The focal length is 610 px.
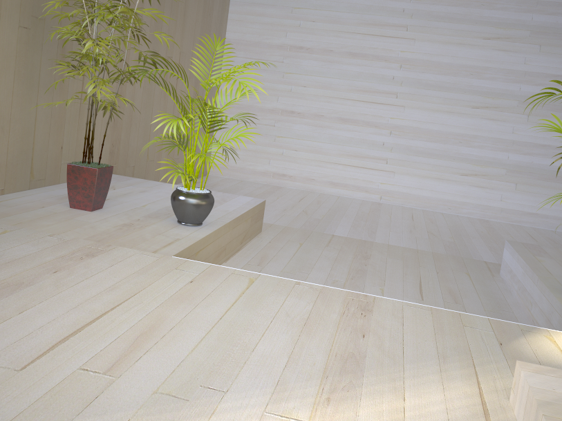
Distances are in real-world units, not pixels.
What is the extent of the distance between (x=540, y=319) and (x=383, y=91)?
4.45m

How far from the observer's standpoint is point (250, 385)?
68.5 inches

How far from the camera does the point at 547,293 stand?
3.30 metres

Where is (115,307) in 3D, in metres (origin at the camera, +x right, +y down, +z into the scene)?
(-0.58, 0.34, 2.16)

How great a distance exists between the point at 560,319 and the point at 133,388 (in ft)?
7.28

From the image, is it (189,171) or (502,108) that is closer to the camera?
(189,171)

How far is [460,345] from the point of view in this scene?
228 centimetres

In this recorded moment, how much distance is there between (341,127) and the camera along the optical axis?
749 cm

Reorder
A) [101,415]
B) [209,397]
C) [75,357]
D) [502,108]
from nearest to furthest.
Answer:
[101,415]
[209,397]
[75,357]
[502,108]

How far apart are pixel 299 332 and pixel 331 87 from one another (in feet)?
18.5

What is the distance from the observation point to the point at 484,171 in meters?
7.25

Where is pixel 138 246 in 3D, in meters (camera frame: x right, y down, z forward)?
(-0.70, 0.18, 3.00)

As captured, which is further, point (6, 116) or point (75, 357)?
point (6, 116)

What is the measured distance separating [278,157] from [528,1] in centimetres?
341

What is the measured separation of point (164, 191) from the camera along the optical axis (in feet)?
15.2

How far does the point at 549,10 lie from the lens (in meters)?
6.85

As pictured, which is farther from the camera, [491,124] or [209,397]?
[491,124]

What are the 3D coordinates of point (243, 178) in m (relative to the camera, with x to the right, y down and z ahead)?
(-0.48, -0.42, 7.82)

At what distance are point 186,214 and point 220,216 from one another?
51 cm

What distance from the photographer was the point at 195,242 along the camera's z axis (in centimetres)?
324

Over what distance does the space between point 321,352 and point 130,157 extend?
151 inches

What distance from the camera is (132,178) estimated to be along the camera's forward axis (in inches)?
200

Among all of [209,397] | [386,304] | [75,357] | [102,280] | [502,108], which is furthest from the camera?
[502,108]
